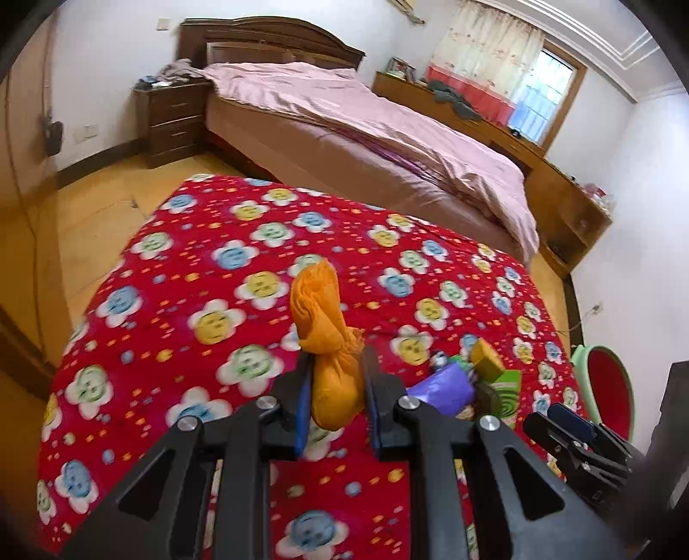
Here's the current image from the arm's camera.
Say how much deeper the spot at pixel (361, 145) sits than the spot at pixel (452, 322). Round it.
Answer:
66cm, approximately.
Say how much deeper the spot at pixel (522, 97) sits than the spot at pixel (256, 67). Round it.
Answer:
79cm, approximately.
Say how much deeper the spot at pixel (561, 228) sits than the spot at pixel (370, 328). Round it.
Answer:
175cm, approximately.
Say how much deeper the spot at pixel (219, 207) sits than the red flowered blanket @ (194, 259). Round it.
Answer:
6cm, approximately.
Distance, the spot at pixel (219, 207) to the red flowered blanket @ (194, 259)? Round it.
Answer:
Estimated: 9cm.
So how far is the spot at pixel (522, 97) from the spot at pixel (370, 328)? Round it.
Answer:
Best guess: 385cm.
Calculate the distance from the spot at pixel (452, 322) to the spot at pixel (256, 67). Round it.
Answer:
It comes to 205cm.
